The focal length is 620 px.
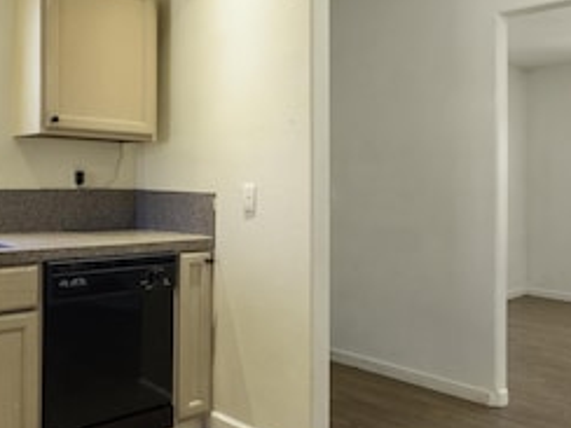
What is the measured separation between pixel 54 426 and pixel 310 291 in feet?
3.90

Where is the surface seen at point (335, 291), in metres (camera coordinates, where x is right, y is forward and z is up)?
(0.33, 4.58, -0.54)

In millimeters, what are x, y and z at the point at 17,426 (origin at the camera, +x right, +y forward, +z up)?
(-1052, 2337, -822)

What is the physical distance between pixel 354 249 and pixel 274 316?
68.4 inches

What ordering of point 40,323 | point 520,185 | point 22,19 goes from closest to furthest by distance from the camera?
point 40,323 → point 22,19 → point 520,185

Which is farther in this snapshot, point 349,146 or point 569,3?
point 349,146

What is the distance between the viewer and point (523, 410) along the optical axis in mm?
3718

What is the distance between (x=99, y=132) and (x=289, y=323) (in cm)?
130

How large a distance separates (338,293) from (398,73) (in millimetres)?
1602

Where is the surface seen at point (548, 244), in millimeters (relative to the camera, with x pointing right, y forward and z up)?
(2889, 7419, -306)

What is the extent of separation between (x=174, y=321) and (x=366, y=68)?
2.37 m

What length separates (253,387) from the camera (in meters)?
2.93

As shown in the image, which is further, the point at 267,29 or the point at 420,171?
the point at 420,171

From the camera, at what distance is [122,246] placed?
2.63m

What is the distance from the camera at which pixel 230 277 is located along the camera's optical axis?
3004 millimetres

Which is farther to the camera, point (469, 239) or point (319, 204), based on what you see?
point (469, 239)

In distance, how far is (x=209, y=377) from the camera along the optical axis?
3.08 metres

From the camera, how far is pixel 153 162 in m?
3.37

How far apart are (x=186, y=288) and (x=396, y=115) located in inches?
80.3

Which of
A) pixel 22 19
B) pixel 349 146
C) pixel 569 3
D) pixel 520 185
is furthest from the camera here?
pixel 520 185

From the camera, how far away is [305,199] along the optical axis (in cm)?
270

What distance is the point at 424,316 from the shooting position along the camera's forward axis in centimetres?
407

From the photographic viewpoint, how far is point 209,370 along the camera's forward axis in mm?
3081
